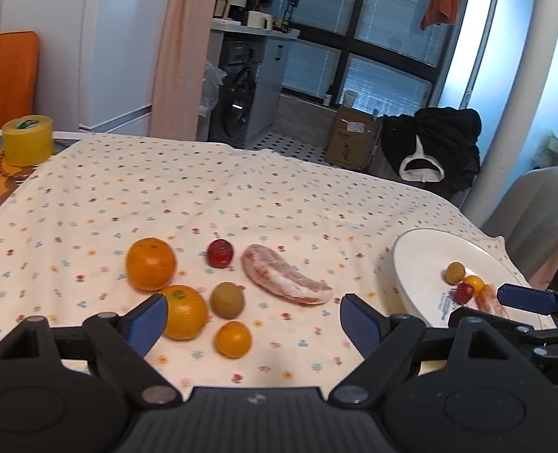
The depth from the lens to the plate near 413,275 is 33 cm.
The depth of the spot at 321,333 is 26 cm.
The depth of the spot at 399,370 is 7 cm.
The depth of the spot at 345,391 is 6 cm.
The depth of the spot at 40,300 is 19 cm.
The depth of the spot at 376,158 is 130 cm.
